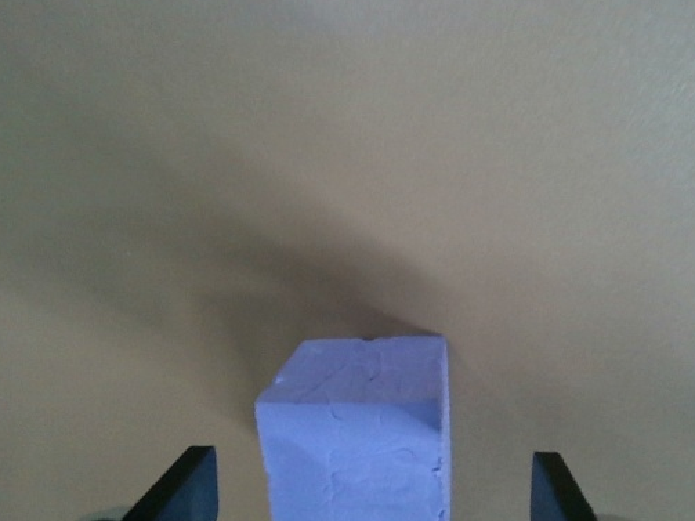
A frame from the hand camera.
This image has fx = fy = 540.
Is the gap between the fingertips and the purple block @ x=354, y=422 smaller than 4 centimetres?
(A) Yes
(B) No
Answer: A
